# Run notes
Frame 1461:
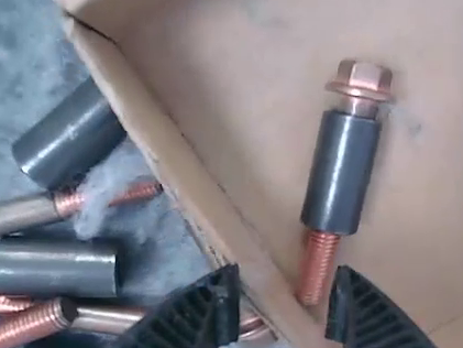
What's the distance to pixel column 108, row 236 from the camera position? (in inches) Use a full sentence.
The camera sees pixel column 108, row 236 at a depth of 6.4 inches.
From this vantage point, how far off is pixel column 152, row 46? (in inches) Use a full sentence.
The depth of pixel column 152, row 46 is 6.3 inches.
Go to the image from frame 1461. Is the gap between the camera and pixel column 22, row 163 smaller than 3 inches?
No.
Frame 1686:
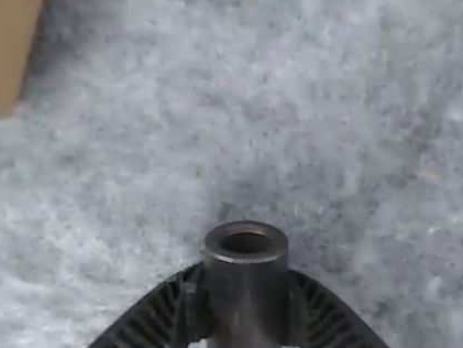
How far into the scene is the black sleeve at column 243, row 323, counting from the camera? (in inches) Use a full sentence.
The black sleeve at column 243, row 323 appears at a camera distance of 4.2 inches.
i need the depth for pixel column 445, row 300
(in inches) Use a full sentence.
From the look of it, pixel column 445, row 300 is 4.8 inches from the camera.
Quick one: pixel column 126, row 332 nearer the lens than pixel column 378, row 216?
Yes.
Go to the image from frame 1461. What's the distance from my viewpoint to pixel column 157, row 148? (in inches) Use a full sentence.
From the lens, pixel column 157, row 148 is about 5.2 inches away.
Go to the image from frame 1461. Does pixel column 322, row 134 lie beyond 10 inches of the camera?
No.
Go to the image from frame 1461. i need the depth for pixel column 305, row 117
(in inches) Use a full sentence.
The distance between the lens and pixel column 305, row 117 is 6.6 inches.
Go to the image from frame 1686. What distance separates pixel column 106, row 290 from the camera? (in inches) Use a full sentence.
The picture puts pixel column 106, row 290 at a depth of 5.0 inches.
